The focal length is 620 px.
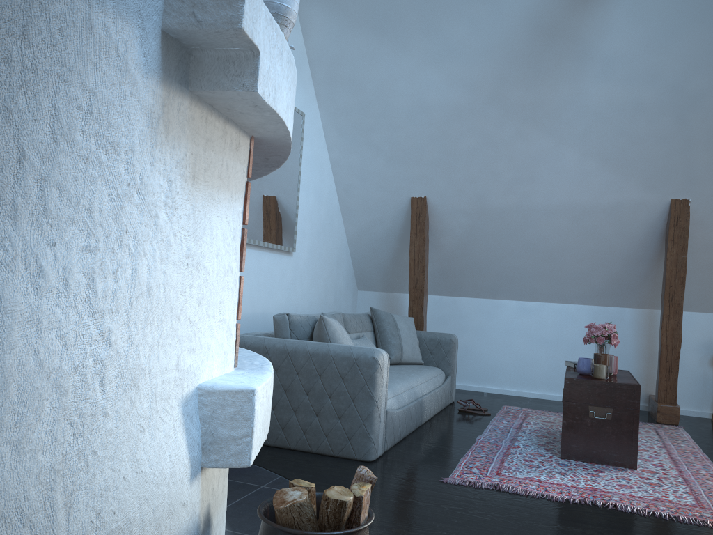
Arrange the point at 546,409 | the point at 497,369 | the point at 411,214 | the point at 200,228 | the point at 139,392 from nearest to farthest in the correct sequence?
1. the point at 139,392
2. the point at 200,228
3. the point at 546,409
4. the point at 411,214
5. the point at 497,369

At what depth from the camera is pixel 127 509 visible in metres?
1.22

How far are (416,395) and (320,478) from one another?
1.46m

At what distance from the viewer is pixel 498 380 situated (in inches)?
246

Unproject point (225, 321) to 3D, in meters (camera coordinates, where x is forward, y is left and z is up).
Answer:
(1.76, 0.37, -0.15)

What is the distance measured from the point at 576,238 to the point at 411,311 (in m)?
1.66

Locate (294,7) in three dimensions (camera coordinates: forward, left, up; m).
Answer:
(1.70, 0.17, 0.72)

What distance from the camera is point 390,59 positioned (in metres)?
5.11

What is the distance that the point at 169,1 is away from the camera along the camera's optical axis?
4.48ft

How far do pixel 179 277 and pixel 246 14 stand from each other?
615mm

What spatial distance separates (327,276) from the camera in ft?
19.6

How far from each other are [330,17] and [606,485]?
3972 mm

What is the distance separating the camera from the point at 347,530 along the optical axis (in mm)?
1582

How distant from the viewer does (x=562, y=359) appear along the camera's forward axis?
19.9 feet

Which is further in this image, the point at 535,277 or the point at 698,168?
the point at 535,277

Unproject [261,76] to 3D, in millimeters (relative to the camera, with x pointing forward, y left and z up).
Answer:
(1479, 228, 456)

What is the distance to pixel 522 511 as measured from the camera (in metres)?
2.73

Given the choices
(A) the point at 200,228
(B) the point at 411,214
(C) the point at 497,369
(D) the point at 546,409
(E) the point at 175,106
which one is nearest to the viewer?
(E) the point at 175,106

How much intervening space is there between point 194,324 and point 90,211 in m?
0.45

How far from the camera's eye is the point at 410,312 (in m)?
5.98

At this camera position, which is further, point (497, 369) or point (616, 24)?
point (497, 369)

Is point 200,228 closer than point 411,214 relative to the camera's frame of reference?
Yes

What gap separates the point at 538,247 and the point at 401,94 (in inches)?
75.5
